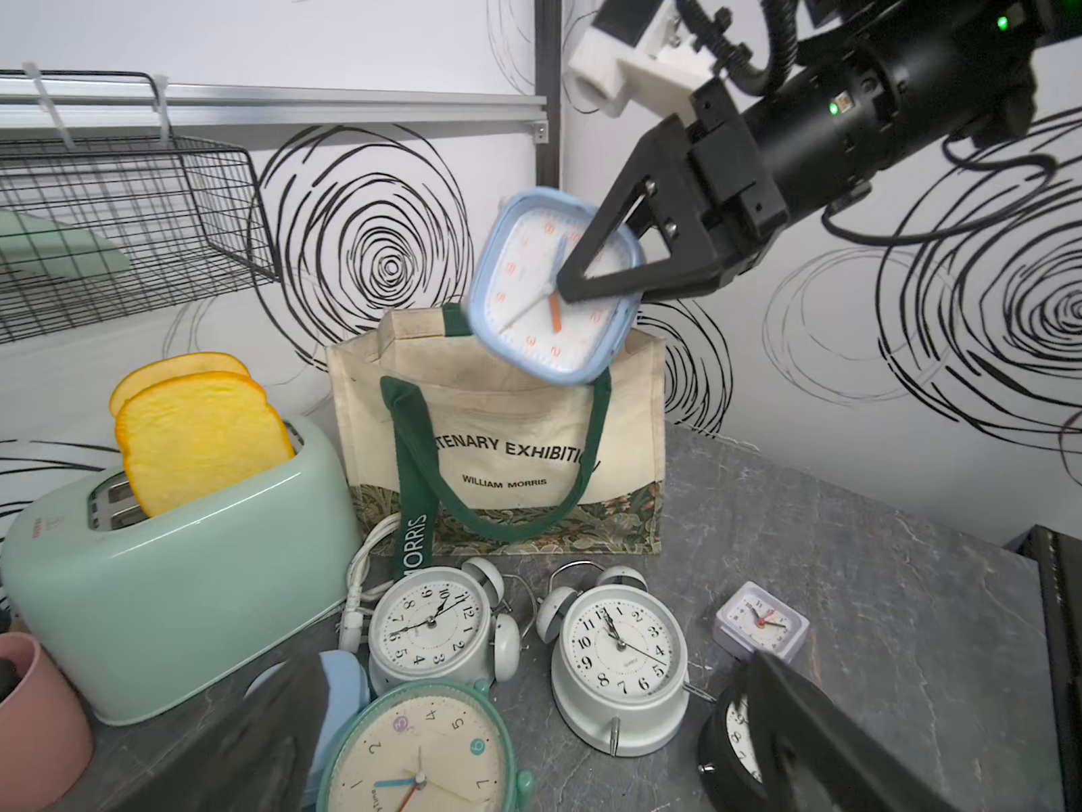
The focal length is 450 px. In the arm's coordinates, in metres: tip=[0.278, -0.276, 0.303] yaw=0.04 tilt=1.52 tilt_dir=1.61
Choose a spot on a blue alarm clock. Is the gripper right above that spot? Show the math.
Blue alarm clock: pixel (524, 310)
Where the gripper would land: below the picture
Error right in the picture ≈ -0.006 m
Error up in the picture ≈ 0.170 m
Picture right, in the arm's axes = (cos(yaw), sin(yaw)) = (cos(0.04), sin(0.04)) = (0.999, 0.040)
Picture up, in the arm's axes = (-sin(yaw), cos(yaw)) = (-0.040, 0.999)
Move = error right * picture right + error up * picture up = -0.006 * (0.999, 0.040) + 0.170 * (-0.040, 0.999) = (-0.013, 0.170) m
New position = tip + move = (0.278, -0.276) + (-0.013, 0.170) = (0.265, -0.106) m
Distance to move = sqrt((-0.013)^2 + 0.170^2) = 0.170 m
Lined up (within 0.02 m)? 0.170 >= 0.02, so no
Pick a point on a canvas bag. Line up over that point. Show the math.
Canvas bag: pixel (629, 435)
Where the gripper would land: below the picture
Error right in the picture ≈ 0.085 m
Error up in the picture ≈ 0.305 m
Picture right, in the arm's axes = (cos(yaw), sin(yaw)) = (cos(0.04), sin(0.04)) = (0.999, 0.040)
Picture up, in the arm's axes = (-sin(yaw), cos(yaw)) = (-0.040, 0.999)
Move = error right * picture right + error up * picture up = 0.085 * (0.999, 0.040) + 0.305 * (-0.040, 0.999) = (0.073, 0.308) m
New position = tip + move = (0.278, -0.276) + (0.073, 0.308) = (0.351, 0.032) m
Distance to move = sqrt(0.073^2 + 0.308^2) = 0.317 m
Lined up to begin with (within 0.02 m)? 0.317 >= 0.02, so no
